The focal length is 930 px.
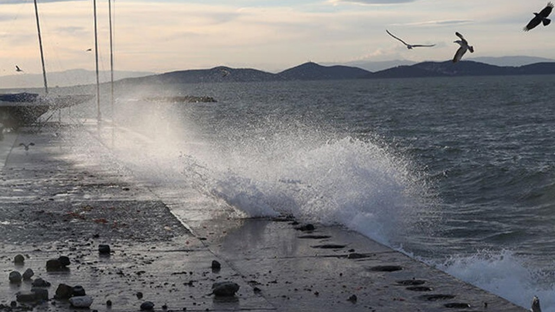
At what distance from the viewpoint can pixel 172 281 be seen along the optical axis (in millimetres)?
10336

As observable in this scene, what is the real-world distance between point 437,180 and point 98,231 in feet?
54.3

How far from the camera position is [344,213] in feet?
48.9

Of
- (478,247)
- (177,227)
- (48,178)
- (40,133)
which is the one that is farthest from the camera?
(40,133)

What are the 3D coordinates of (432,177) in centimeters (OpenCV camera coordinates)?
(490, 68, 2939)

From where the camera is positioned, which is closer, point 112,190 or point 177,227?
point 177,227

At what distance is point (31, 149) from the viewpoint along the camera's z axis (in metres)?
31.4

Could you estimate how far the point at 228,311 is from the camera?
29.9 feet

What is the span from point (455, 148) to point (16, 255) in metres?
29.1

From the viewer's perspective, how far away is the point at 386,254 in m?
11.9

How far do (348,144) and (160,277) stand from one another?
11422 mm

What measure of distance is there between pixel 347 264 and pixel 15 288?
390 centimetres

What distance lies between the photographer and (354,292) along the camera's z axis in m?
9.87

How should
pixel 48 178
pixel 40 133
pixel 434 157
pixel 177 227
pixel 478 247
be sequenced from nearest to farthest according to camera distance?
1. pixel 177 227
2. pixel 478 247
3. pixel 48 178
4. pixel 434 157
5. pixel 40 133

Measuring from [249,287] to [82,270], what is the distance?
6.95ft

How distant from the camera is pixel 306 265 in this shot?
11.2 metres

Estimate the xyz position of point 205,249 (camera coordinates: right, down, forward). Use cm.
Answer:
(-95, 124, 1235)

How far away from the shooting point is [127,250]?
482 inches

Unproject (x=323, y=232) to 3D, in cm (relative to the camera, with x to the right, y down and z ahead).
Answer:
(68, 112, 1366)

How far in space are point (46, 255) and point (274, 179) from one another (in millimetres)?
6910

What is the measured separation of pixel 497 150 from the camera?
38.2m

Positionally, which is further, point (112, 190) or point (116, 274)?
point (112, 190)

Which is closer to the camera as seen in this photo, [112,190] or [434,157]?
[112,190]
